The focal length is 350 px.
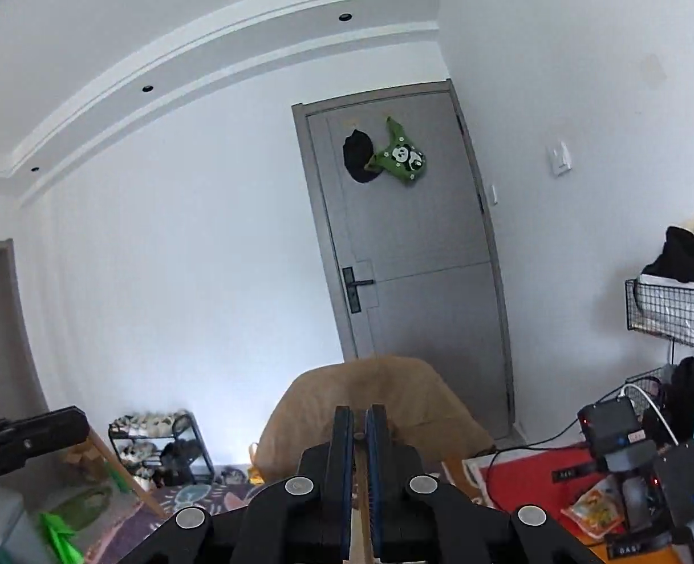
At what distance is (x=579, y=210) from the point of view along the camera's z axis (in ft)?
2.784

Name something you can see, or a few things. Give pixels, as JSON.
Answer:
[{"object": "thin wooden chopstick", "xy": [368, 553]}]

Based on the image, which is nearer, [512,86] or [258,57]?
[512,86]

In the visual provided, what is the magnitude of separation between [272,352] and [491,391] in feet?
4.064

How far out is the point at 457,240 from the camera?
1.747m

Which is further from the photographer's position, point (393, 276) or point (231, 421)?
point (231, 421)

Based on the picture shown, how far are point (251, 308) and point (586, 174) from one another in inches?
65.62

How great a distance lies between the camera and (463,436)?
2.070 ft

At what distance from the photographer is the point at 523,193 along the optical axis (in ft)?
4.028

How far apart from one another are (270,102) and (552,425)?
215.8cm

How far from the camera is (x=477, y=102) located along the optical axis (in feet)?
4.696

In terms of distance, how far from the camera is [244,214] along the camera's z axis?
1.843 m

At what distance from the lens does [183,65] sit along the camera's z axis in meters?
1.541

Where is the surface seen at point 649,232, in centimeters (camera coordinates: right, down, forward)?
(65.1, -13.6, 54.8)

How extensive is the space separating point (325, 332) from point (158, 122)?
1.717 meters

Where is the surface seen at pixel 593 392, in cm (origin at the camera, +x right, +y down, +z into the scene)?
(78.2, 32.3, 86.8)

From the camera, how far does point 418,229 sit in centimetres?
176.0
